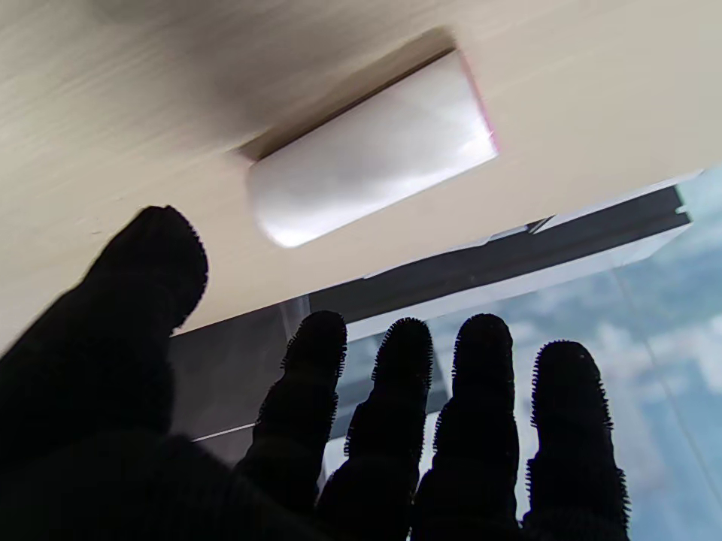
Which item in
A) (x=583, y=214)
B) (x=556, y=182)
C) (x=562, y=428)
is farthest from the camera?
(x=583, y=214)

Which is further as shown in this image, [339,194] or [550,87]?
[550,87]

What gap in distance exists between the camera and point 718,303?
0.524 m

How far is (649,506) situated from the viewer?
0.478 meters

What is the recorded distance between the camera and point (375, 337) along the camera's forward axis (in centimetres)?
58.9

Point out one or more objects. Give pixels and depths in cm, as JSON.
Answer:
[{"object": "refill roll", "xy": [373, 154], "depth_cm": 16.2}]

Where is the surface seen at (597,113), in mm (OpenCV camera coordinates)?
(143, -95, 254)

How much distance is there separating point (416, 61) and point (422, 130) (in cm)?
2.8

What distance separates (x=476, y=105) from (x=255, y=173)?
9.4cm

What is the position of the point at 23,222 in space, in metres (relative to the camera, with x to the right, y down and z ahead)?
(-0.159, -0.022, 0.189)

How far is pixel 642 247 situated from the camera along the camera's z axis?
0.560m

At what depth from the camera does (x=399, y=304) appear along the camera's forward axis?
598 mm

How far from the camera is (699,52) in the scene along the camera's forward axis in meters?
0.218

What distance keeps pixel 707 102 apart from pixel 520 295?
329 mm

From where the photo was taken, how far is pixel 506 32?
16.1 cm

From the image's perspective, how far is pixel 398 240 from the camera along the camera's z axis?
408 mm

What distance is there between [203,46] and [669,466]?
63.1 cm

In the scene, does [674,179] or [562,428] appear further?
[674,179]
